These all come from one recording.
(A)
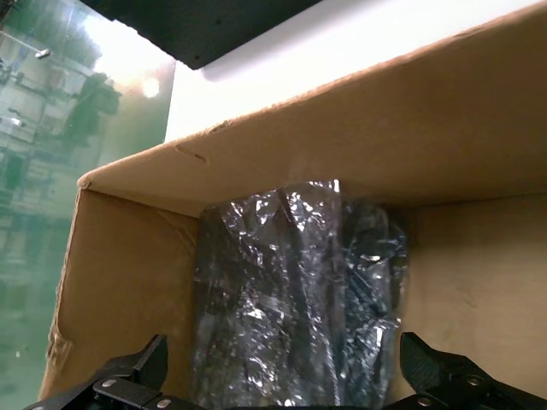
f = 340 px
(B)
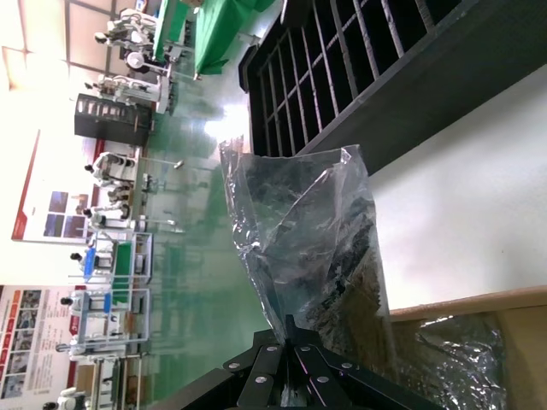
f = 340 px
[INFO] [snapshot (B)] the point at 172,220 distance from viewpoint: 5.321 metres
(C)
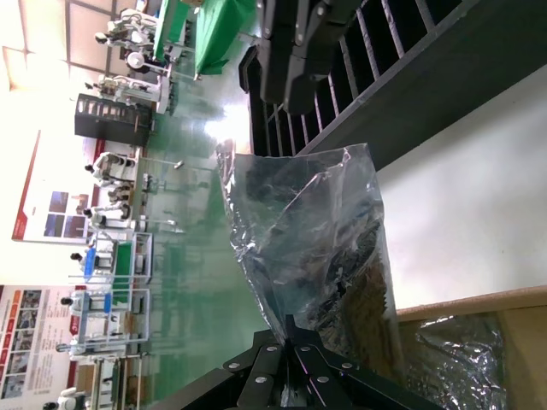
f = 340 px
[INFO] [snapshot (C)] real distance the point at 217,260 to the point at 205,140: 1.580 metres
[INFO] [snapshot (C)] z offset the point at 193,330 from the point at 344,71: 3.330 metres
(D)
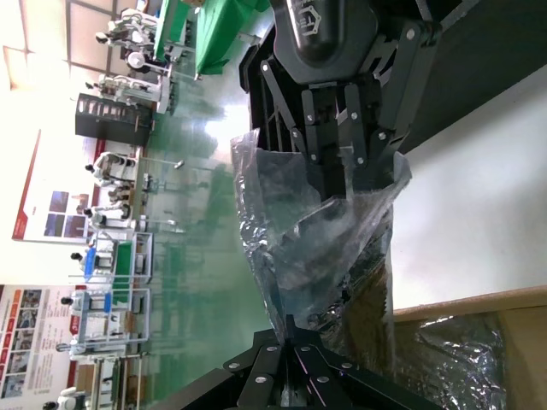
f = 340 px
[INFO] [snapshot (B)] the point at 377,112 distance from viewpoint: 0.415 metres
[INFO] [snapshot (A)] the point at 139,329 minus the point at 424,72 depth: 0.148 metres
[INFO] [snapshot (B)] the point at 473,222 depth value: 0.406 metres
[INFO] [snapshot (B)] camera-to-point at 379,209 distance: 0.543 metres
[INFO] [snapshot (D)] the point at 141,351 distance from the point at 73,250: 2.406 metres
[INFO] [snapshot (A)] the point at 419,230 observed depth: 0.235 metres
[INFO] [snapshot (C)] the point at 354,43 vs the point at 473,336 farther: The point at 354,43
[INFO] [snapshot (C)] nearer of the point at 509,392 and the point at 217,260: The point at 509,392
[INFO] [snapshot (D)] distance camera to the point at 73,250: 6.526 metres
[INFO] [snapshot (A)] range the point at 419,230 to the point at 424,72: 0.155 metres
